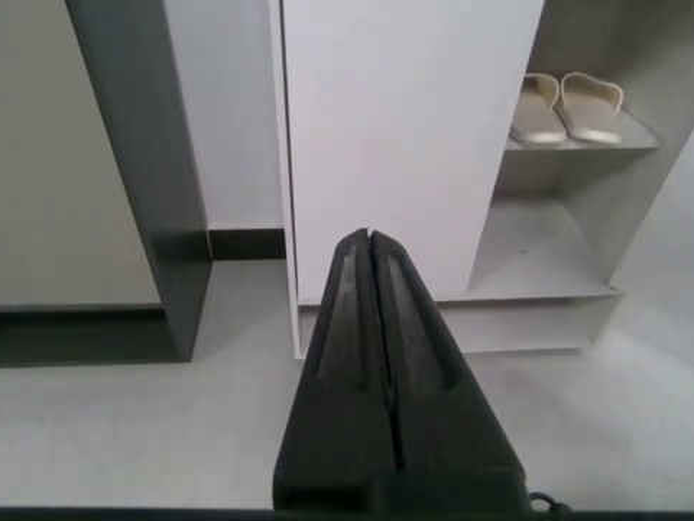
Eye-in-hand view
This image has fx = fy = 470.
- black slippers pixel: not in the image
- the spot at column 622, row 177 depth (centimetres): 66.9
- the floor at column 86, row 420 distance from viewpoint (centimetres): 65.3
